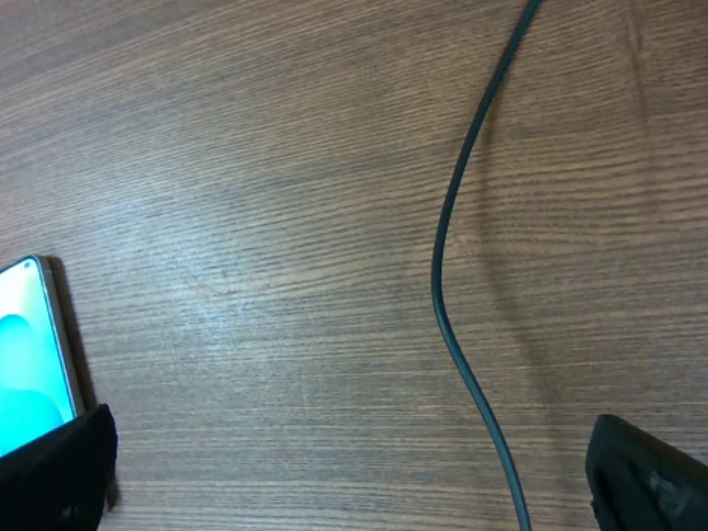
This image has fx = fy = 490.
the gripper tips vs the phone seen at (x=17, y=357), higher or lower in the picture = Lower.
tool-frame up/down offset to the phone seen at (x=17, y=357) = Down: 88 millimeters.
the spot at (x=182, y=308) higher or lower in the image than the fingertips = Higher.
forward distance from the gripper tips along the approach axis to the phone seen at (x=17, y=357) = 144 millimeters.
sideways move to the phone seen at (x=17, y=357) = Left: 183 millimeters.
